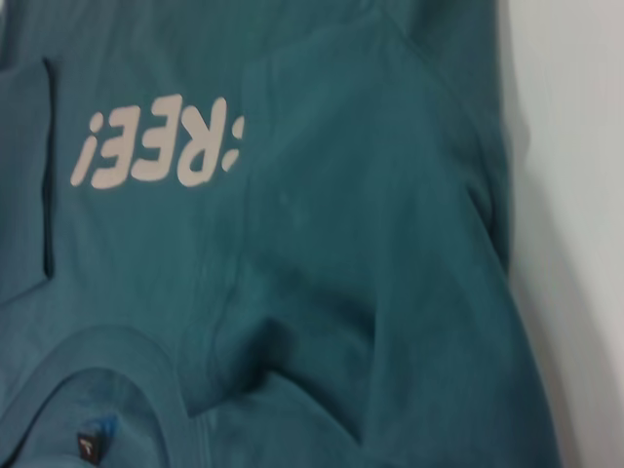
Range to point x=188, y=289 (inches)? 12.2
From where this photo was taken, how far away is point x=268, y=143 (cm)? 29.8
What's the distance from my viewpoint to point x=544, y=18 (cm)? 23.5
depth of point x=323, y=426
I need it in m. 0.239
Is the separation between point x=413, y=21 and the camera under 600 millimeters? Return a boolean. True
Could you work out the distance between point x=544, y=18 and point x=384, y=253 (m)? 0.112
